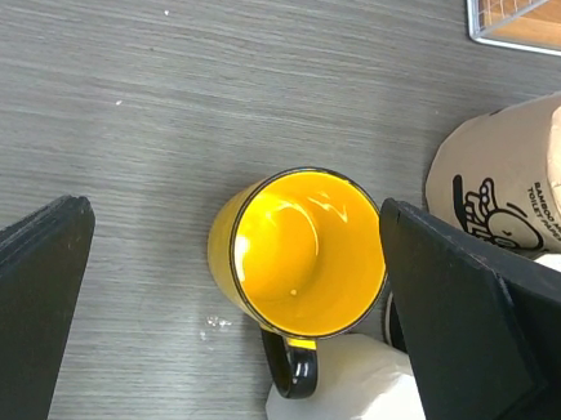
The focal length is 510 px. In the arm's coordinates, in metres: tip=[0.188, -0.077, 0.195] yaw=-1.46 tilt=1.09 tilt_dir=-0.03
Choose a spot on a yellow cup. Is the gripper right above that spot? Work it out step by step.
Yellow cup: at (294, 249)
Going straight down, the gripper lands at: (165, 236)
Gap right in the picture ≈ 0.083 m
Gap up in the picture ≈ -0.009 m
Picture right, in the arm's axes = (cos(yaw), sin(yaw)) = (cos(-1.46), sin(-1.46)) = (0.111, -0.994)
Picture up, in the arm's axes = (-sin(yaw), cos(yaw)) = (0.994, 0.111)
Move = gap right · picture right + gap up · picture up = 0.083 · (0.111, -0.994) + (-0.009) · (0.994, 0.111) = (0.000, -0.084) m
New position = tip + move = (0.188, -0.077) + (0.000, -0.084) = (0.188, -0.161) m
Length of the move = √(0.000² + (-0.084)²) = 0.084 m
Lined up (within 0.02 m)? 0.084 ≥ 0.02, so no
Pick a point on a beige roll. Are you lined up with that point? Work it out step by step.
Beige roll: at (552, 174)
Going straight down, the gripper lands at: (165, 236)
Gap right in the picture ≈ 0.191 m
Gap up in the picture ≈ 0.028 m
Picture right, in the arm's axes = (cos(yaw), sin(yaw)) = (cos(-1.46), sin(-1.46)) = (0.111, -0.994)
Picture up, in the arm's axes = (-sin(yaw), cos(yaw)) = (0.994, 0.111)
Move = gap right · picture right + gap up · picture up = 0.191 · (0.111, -0.994) + 0.028 · (0.994, 0.111) = (0.049, -0.187) m
New position = tip + move = (0.188, -0.077) + (0.049, -0.187) = (0.237, -0.264) m
Length of the move = √(0.049² + (-0.187)²) = 0.193 m
Lined up (within 0.02 m)? 0.193 ≥ 0.02, so no
